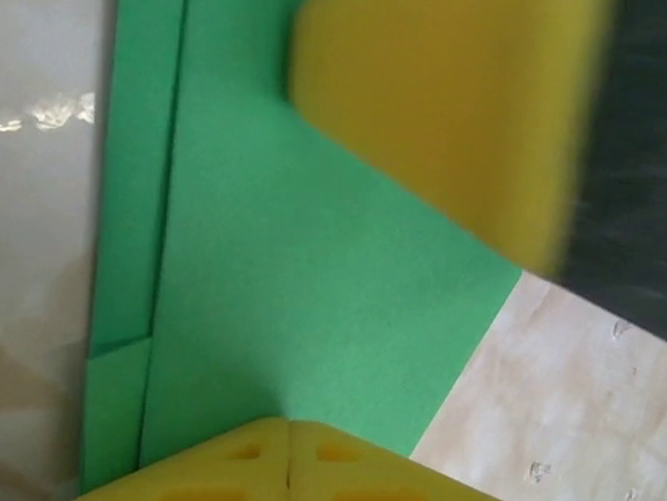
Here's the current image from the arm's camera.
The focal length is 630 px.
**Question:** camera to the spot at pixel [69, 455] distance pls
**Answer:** Looks like 7.2 centimetres.

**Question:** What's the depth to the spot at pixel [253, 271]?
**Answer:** The camera is 8.6 centimetres from the spot at pixel [253, 271].

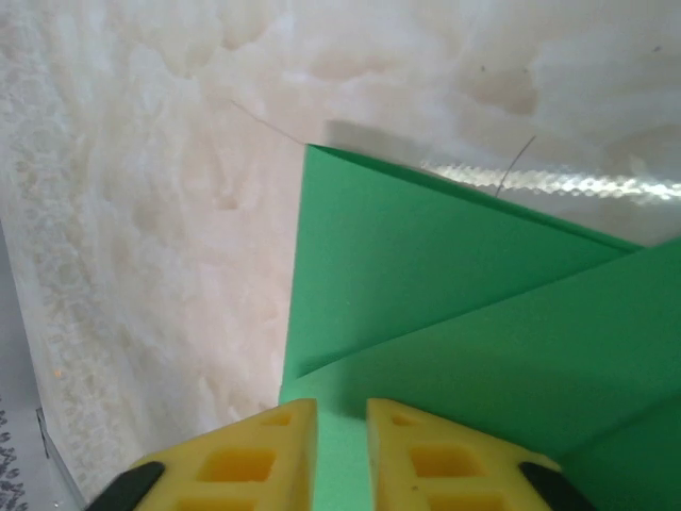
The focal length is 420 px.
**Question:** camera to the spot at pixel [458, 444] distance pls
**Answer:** Looks like 6.9 centimetres.

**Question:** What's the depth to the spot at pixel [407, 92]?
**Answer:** The camera is 7.8 centimetres from the spot at pixel [407, 92].

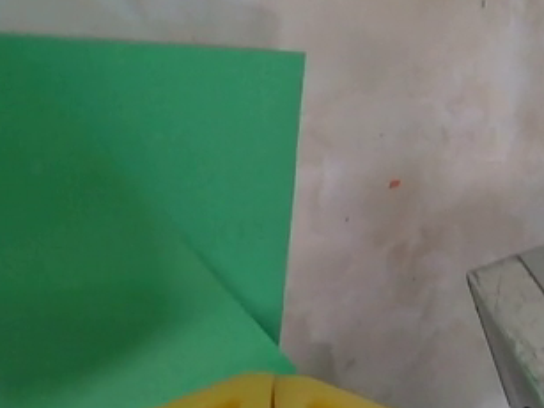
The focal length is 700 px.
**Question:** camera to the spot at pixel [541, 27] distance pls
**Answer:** Looks like 20.8 centimetres.

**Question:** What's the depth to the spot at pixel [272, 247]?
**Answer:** The camera is 13.8 centimetres from the spot at pixel [272, 247].

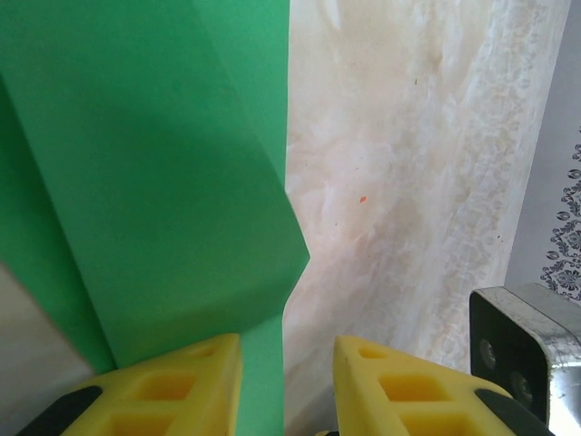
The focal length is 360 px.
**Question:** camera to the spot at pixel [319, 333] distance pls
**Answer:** Looks like 13.4 centimetres.

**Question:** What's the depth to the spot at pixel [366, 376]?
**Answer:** The camera is 6.9 centimetres from the spot at pixel [366, 376].

